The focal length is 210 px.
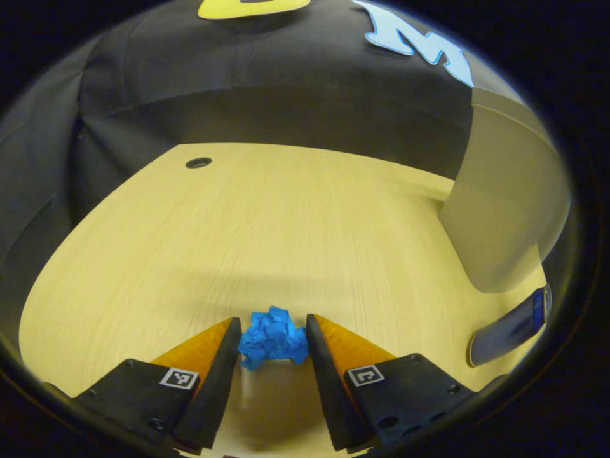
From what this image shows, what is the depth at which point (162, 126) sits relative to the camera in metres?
0.363

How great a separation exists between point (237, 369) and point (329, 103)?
0.508 metres

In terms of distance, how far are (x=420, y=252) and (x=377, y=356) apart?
212mm

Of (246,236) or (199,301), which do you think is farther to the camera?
(246,236)

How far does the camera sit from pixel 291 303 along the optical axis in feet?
0.574

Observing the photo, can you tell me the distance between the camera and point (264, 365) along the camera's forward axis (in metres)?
0.119

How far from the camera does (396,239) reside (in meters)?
0.262

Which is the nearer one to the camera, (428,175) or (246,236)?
(246,236)

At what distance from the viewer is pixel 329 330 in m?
0.119

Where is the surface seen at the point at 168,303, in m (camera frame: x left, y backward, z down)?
(0.128, -0.147, 0.083)

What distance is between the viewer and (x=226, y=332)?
0.109 m

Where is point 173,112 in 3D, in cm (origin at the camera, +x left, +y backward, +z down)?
(31.2, -34.2, -34.0)

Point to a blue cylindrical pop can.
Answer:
(509,328)

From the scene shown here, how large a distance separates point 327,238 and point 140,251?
0.235 meters

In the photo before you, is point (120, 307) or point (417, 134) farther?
point (417, 134)

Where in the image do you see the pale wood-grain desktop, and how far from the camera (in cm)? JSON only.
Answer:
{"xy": [246, 223], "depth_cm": 24.5}

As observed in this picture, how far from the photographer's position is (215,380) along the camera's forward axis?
0.059m

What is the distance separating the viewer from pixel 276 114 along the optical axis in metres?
0.378

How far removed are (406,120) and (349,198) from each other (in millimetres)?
298
